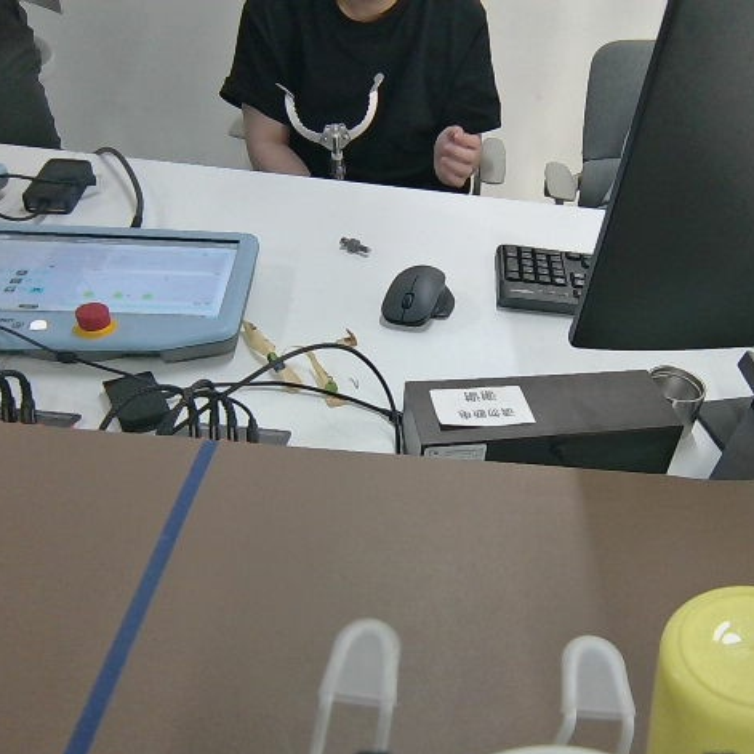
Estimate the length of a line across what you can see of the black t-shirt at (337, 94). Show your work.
Real size ≈ 53.5 cm
Opposite edges: (221, 94), (497, 94)
Size in the image = 497 - 221 = 276 px
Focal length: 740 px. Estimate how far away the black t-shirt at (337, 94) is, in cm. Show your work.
Distance = focal length × real size / size in the image = 740 × 53.5 / 276 = 143.4 cm
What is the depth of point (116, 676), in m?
0.356
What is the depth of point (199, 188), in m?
1.017
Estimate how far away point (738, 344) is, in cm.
60.9
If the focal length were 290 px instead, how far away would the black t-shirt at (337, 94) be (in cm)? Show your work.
Distance = focal length × real size / size in the image = 290 × 53.5 / 276 = 56.2 cm
